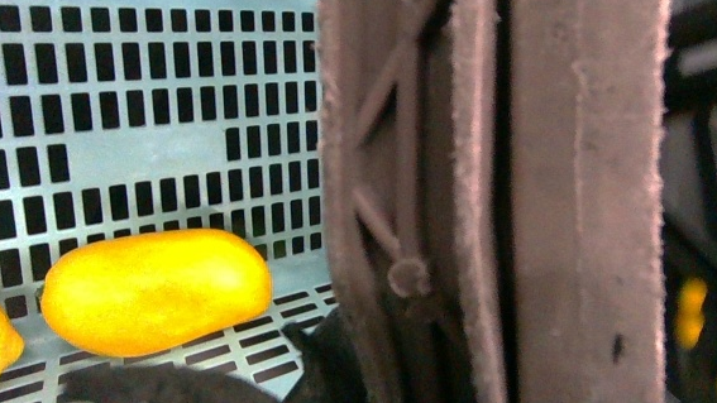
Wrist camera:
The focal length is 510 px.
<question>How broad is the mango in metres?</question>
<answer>It measures about 0.061 m.</answer>
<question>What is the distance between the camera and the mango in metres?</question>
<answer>It's roughly 0.256 m from the lens.</answer>
